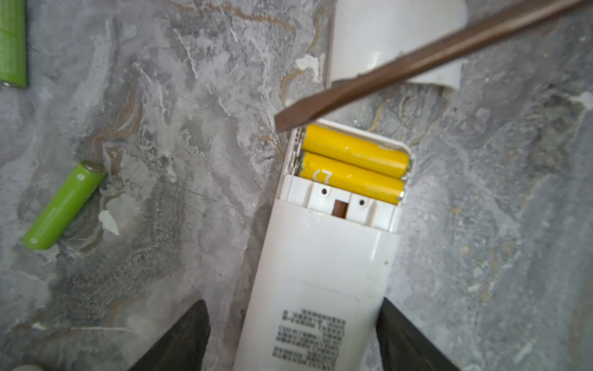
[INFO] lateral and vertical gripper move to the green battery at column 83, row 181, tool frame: 0.089m to the left / 0.051m up
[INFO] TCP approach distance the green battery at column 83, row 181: 0.022m
